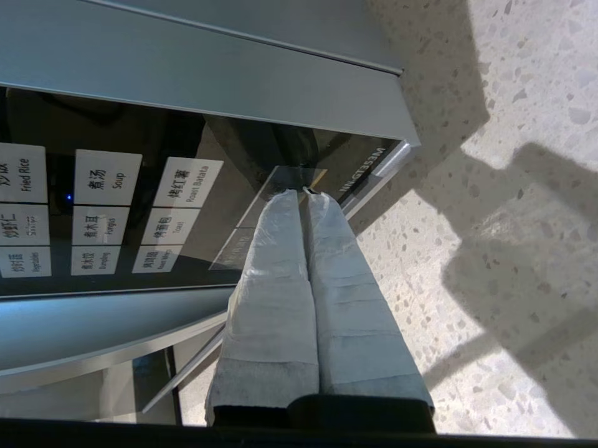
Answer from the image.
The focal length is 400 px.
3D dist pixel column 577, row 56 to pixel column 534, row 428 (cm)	9.9
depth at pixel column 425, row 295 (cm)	14.3
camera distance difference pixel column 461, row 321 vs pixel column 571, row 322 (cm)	2.5
